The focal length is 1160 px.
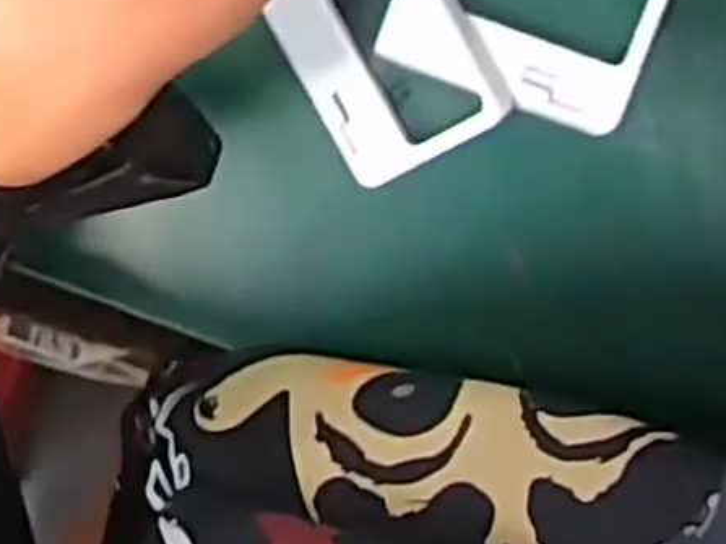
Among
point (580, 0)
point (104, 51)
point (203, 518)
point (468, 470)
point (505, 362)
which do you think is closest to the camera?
point (104, 51)

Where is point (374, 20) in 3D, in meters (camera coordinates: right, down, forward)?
(0.004, -0.094, 0.427)

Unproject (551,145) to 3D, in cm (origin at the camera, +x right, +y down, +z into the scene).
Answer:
(7.2, -4.9, 44.3)

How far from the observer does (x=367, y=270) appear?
1.551 ft

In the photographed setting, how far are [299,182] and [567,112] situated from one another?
0.115 meters

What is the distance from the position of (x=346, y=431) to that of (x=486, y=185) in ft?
0.421

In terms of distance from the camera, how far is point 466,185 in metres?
0.458

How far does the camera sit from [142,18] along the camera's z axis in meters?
0.248

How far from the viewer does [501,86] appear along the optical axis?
0.418 metres

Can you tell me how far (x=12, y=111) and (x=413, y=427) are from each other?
16.5cm

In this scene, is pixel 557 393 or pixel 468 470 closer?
pixel 468 470

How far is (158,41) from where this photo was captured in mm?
253

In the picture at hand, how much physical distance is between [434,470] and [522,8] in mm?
173

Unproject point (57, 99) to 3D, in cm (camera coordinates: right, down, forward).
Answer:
(-7.2, -4.1, 26.9)

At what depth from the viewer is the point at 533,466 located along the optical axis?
347 mm

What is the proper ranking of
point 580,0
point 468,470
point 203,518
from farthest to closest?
point 580,0 → point 468,470 → point 203,518

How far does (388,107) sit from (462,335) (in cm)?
9.8

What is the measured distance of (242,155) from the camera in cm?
47.8

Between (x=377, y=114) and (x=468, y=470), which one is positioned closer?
(x=468, y=470)

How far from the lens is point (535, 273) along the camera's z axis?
1.493 ft

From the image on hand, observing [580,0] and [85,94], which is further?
[580,0]

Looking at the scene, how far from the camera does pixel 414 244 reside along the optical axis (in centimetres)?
46.7

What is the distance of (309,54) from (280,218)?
0.262 feet
